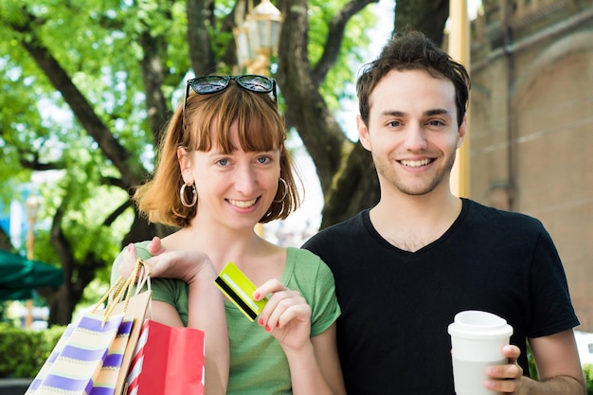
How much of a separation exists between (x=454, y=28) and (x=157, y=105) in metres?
6.87

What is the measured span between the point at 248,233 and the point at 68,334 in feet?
2.53

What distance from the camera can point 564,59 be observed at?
360 inches

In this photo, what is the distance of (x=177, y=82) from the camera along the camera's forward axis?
15484 millimetres

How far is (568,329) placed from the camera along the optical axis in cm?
292

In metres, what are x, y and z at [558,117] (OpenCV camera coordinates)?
(2.82, -0.86, 9.08)

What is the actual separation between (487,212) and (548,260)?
0.95 feet

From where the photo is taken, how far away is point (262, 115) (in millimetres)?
2705

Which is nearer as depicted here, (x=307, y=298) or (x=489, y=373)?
(x=489, y=373)

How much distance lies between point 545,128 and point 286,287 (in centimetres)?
737

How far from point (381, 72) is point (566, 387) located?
4.29 feet

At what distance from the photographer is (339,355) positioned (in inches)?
120

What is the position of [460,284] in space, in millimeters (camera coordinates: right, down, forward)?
(571, 303, 2934)

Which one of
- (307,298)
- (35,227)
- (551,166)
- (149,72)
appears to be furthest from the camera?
(35,227)

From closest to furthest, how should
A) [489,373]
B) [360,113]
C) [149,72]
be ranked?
[489,373]
[360,113]
[149,72]

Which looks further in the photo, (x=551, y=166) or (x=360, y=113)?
(x=551, y=166)

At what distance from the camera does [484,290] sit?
9.60 ft

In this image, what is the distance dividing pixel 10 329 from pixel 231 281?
14497mm

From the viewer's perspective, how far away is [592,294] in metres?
8.41

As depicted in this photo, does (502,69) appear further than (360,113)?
Yes

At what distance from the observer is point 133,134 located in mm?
15383

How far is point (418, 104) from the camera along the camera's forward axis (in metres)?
3.03

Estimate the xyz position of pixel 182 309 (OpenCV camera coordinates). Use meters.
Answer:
(-0.35, 0.34, 2.55)
